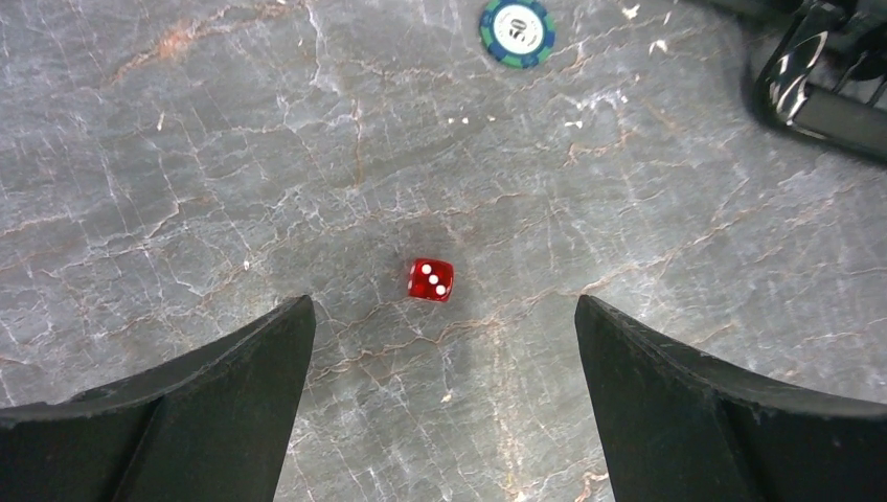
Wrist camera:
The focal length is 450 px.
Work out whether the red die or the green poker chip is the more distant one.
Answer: green poker chip
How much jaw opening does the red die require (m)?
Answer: 0.019
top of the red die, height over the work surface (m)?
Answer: 0.018
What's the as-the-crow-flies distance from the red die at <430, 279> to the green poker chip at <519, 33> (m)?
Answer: 0.136
